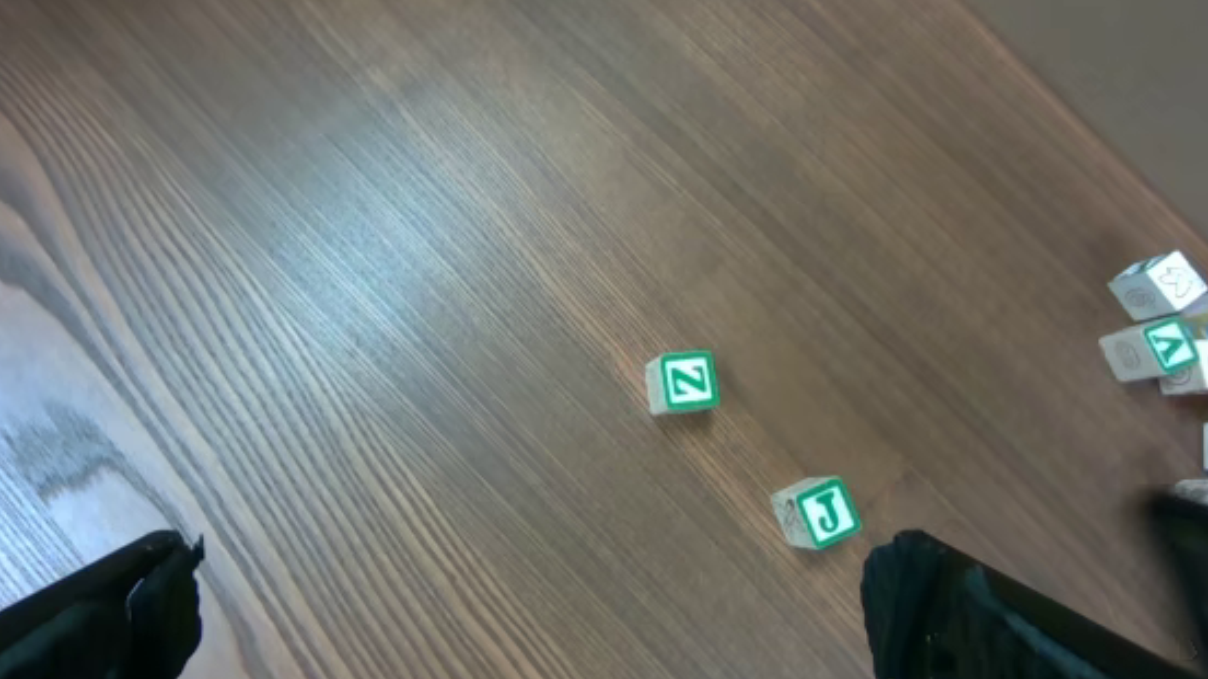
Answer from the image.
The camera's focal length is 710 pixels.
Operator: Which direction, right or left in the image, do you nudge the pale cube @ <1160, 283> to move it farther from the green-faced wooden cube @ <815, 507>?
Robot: right
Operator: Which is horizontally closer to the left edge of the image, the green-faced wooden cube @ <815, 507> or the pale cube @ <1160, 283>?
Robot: the green-faced wooden cube
